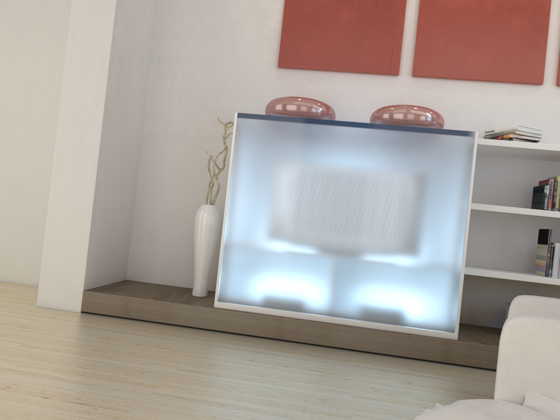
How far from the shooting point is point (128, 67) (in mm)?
3871

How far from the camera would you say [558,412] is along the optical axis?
1.75 meters

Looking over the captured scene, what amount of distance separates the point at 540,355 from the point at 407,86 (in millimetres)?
2673

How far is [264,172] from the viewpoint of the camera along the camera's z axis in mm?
3420

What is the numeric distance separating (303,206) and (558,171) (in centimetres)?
209

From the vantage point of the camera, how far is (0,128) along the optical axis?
445cm

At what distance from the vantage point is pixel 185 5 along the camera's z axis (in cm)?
424

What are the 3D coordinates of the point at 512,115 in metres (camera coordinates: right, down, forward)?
(1.85, -0.76, 3.86)

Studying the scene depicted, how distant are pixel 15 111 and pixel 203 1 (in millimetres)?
1987

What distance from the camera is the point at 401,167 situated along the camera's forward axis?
130 inches

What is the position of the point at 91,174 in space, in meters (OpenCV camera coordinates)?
(-1.38, -0.26, 3.55)

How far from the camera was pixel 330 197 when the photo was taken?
11.0ft

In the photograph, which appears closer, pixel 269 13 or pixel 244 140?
pixel 244 140

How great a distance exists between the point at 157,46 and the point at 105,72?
0.84 meters

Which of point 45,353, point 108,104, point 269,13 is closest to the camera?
point 45,353

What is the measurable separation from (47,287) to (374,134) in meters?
2.61

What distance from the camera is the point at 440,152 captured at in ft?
10.7

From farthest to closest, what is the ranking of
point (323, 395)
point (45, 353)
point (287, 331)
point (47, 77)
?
point (47, 77), point (287, 331), point (45, 353), point (323, 395)

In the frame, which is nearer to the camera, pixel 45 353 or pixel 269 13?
pixel 45 353

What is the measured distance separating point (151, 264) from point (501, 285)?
2.90m

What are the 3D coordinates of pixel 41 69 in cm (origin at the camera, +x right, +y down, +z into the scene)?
(-217, -128, 442)

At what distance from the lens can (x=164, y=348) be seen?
288 centimetres

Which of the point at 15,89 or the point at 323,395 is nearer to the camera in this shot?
the point at 323,395
